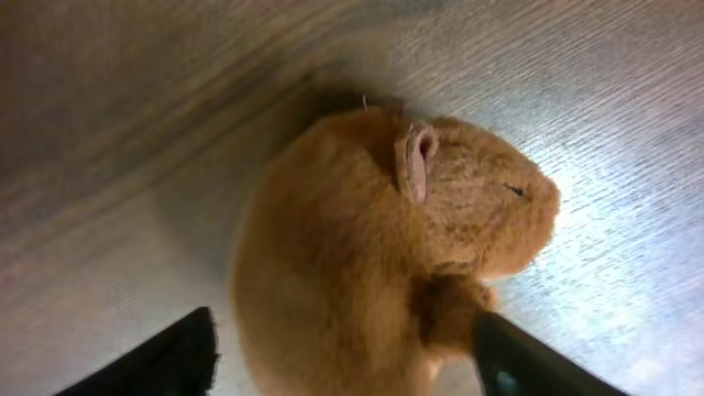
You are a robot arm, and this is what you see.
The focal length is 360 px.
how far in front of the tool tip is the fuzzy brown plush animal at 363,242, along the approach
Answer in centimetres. 1.4 cm from the fingertips.
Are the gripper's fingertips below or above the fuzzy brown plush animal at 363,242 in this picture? The gripper's fingertips appear below the fuzzy brown plush animal at 363,242 in the picture.
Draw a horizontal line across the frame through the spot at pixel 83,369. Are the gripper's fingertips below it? No.
